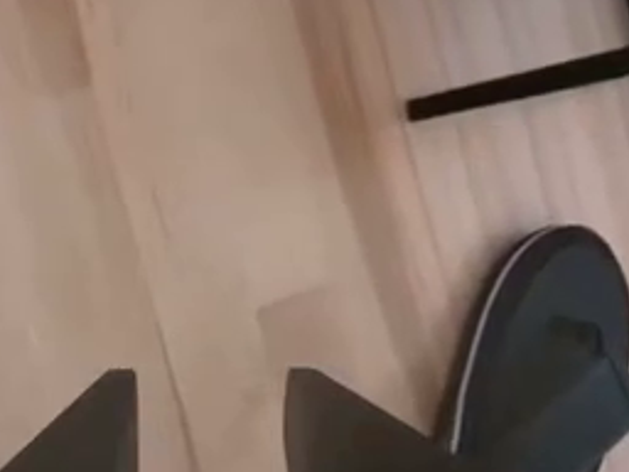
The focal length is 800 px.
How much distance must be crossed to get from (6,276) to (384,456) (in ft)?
0.726

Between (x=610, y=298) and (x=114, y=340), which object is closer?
(x=114, y=340)

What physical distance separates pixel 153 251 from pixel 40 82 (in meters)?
0.078

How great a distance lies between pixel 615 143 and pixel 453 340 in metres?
0.186

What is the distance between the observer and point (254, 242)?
344mm

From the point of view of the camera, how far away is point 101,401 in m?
0.090

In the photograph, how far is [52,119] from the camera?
28.8cm

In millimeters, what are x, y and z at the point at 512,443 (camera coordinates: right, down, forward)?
(83, 90, 368)

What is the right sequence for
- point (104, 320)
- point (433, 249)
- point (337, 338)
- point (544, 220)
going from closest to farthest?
point (104, 320) < point (337, 338) < point (433, 249) < point (544, 220)

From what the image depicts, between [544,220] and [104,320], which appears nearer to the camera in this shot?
[104,320]

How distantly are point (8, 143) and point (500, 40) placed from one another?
0.950 ft

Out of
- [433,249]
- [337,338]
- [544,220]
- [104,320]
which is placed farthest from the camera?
[544,220]

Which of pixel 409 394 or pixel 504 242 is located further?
pixel 504 242

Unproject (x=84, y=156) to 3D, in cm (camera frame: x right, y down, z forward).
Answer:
(-8.7, -3.1, 29.5)

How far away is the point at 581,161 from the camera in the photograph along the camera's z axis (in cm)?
50.1

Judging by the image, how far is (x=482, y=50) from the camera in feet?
1.492

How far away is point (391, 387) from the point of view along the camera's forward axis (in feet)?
1.275

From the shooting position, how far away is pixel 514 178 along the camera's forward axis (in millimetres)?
461

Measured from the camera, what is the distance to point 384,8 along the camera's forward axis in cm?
41.0

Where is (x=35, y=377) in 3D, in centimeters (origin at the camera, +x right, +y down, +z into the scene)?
(-10.0, 5.1, 27.3)

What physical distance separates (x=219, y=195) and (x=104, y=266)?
0.062 metres

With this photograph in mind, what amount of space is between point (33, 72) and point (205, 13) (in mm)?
86

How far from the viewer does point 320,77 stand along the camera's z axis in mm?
378
